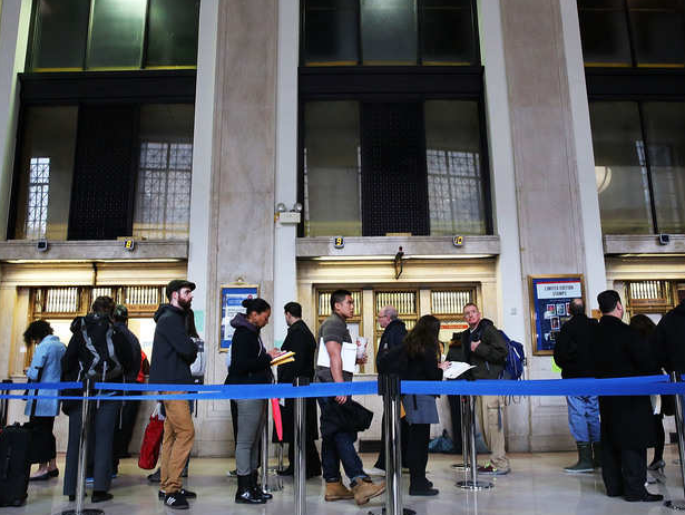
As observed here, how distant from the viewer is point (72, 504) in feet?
16.7

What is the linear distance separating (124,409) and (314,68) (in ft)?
19.1

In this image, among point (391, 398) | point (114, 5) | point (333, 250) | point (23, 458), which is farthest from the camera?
point (114, 5)

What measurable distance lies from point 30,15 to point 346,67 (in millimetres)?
5430

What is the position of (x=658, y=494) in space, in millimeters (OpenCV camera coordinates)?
(2700, 2020, 5038)

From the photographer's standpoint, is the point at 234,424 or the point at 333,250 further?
the point at 333,250

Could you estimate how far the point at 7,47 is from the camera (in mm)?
9625

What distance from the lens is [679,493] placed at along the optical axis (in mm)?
5163

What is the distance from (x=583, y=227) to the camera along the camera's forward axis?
8.68 meters

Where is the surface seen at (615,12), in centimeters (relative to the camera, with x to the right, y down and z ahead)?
(467, -418, 1016)

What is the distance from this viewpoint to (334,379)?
16.8ft

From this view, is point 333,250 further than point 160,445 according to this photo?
Yes

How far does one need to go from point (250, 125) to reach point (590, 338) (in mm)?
5869

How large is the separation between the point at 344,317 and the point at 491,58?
19.0 ft

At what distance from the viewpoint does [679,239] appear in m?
8.78

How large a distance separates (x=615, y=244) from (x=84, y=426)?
293 inches

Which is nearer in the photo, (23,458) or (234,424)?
(23,458)

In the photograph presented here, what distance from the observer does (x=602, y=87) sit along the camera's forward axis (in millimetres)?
9655

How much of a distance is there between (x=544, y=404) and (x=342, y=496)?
13.5 ft

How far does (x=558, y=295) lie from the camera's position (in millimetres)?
8386

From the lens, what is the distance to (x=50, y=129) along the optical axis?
975cm

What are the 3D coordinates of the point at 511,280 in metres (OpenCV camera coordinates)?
(2.44, 0.33, 8.57)

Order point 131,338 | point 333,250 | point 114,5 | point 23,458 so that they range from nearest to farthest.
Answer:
point 23,458 → point 131,338 → point 333,250 → point 114,5
